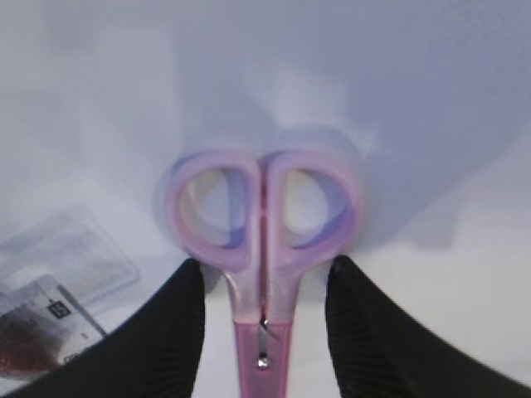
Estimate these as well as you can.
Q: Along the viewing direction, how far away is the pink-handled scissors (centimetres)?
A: Somewhere near 12.0 centimetres.
